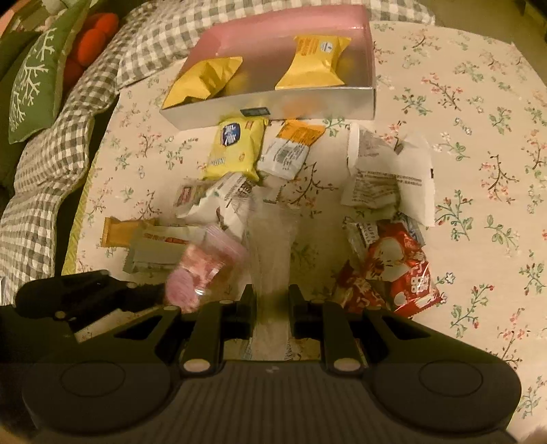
[request] How far back from the lens is the grey bar at <154, 249>?
[reply] The camera depth at the grey bar at <154, 249> is 245 mm.
[request] From this vantage point, how far off is the floral tablecloth at <479, 137>?
[reply] The camera depth at the floral tablecloth at <479, 137> is 184 mm.
[request] From the orange-white packet at <291, 147>, how far is the yellow packet at <236, 150>?
[reply] The distance from the orange-white packet at <291, 147> to the yellow packet at <236, 150> is 54 mm.
